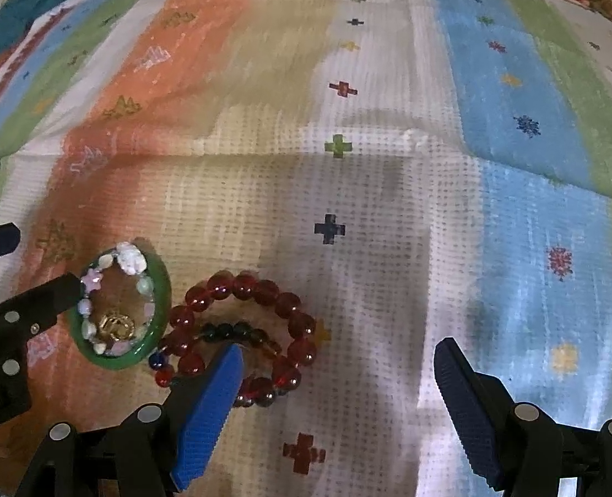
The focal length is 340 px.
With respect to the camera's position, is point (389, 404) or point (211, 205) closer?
point (389, 404)

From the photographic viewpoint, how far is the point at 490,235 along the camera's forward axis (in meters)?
0.167

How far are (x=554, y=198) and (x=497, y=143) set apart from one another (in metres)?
0.054

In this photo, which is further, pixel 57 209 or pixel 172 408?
pixel 57 209

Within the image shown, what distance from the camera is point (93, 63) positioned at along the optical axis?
0.925ft

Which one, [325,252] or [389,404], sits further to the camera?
[325,252]

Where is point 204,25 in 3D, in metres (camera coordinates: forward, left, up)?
(0.281, 0.110, 0.227)

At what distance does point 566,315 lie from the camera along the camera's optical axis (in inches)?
5.85

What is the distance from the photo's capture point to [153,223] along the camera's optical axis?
19.3 cm

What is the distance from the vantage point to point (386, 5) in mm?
278

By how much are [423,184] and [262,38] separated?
0.666ft

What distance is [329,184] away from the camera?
0.189 m

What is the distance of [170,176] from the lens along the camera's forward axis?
0.667ft

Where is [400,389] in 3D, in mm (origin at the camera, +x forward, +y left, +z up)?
(143, -43, -66)

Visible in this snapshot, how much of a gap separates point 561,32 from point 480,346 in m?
0.428

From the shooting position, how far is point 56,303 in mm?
124

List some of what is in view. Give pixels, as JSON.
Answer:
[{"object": "red bracelet", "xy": [246, 289]}, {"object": "bangle", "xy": [163, 284]}]

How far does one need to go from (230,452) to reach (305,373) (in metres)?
0.056
